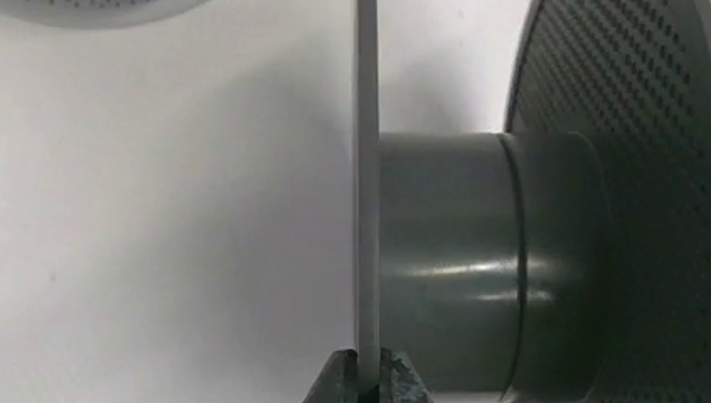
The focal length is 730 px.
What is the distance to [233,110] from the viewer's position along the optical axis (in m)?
0.322

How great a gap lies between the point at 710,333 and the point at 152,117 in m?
0.249

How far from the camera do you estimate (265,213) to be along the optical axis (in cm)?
31.8

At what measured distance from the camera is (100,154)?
0.314m

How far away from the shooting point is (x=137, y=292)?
30.8 centimetres

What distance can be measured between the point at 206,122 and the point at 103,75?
47 mm

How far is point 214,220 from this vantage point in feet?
1.034

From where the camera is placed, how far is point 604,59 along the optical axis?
177 millimetres

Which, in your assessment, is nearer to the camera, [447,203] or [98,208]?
[447,203]

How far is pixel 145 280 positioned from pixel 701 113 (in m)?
0.236

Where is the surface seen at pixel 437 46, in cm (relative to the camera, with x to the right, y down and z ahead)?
(3.7, -6.8, 33.4)

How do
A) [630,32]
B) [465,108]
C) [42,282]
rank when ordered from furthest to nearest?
[465,108] > [42,282] > [630,32]

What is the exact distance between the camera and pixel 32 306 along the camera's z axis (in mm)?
304

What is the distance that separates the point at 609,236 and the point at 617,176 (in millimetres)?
14

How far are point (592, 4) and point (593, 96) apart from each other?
23 mm

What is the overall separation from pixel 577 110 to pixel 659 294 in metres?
0.061

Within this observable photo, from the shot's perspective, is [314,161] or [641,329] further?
[314,161]

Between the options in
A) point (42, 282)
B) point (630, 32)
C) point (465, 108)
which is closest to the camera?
point (630, 32)

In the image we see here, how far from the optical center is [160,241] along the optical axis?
1.023ft

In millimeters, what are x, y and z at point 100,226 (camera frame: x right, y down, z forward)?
(-107, 11, 310)

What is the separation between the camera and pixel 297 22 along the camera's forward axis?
1.082ft

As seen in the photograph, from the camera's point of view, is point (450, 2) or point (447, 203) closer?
point (447, 203)

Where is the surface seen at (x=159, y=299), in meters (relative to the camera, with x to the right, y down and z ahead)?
(-0.082, 0.041, 0.309)
